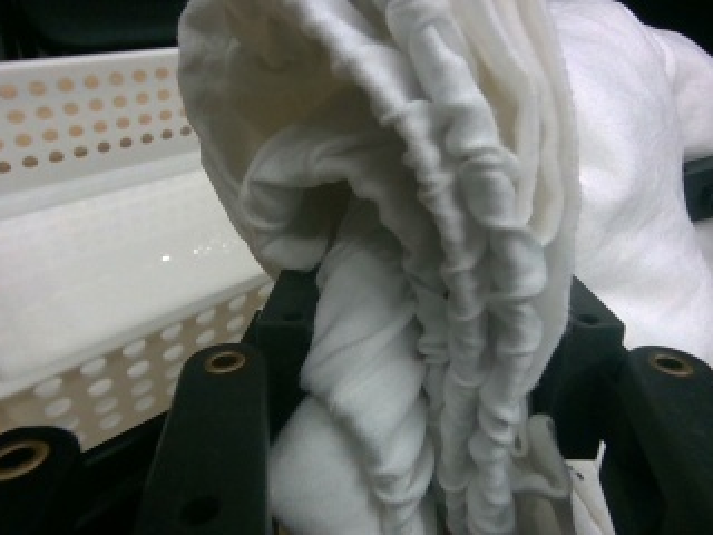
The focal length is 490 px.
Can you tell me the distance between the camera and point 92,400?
19.2 cm

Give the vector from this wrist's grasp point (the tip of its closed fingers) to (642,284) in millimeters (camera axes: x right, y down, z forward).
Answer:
(58, -3, 5)

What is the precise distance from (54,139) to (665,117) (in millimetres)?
335

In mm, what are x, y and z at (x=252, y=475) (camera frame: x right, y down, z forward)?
(-11, 23, 53)

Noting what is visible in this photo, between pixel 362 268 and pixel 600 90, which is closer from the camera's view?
pixel 362 268

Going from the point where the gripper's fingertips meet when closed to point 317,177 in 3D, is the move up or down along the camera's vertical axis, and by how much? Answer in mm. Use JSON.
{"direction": "up", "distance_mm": 23}

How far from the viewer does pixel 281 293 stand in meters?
0.090

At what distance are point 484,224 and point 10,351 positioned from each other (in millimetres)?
271

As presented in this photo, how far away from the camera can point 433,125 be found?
6.2 cm

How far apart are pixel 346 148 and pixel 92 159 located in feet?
1.050

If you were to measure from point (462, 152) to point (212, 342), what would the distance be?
0.604 ft

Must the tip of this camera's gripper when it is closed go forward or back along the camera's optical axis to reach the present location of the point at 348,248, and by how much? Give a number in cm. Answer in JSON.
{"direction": "back", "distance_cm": 2.5}

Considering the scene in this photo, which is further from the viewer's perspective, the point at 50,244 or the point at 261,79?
the point at 50,244

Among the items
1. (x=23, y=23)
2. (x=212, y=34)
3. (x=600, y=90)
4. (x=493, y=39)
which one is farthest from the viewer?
(x=23, y=23)

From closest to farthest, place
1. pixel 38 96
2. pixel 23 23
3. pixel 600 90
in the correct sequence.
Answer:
pixel 600 90, pixel 38 96, pixel 23 23

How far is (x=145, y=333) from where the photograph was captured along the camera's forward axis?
0.600ft

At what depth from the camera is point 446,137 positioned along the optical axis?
62 millimetres

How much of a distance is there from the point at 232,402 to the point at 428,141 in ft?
0.140

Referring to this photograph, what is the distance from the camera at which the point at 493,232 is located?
0.063m

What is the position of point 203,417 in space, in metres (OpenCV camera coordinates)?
(-0.019, 0.019, 0.061)

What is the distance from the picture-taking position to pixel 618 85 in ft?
0.460

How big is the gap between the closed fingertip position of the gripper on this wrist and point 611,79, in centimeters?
9.3

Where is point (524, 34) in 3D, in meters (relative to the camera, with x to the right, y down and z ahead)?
(0.022, -0.031, 0.063)

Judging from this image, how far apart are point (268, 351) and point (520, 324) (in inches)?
1.57

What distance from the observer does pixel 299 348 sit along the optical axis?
8.0cm

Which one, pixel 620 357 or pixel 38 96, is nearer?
pixel 620 357

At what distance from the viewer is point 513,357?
67 millimetres
